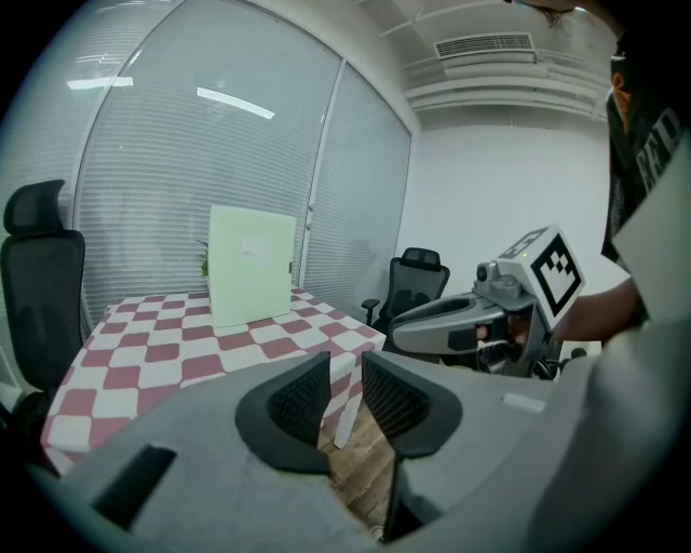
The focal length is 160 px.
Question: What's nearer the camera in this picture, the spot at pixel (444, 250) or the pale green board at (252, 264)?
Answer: the pale green board at (252, 264)

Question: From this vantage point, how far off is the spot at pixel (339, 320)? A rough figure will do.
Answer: roughly 0.56m

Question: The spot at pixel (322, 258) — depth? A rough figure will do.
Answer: roughly 1.02m

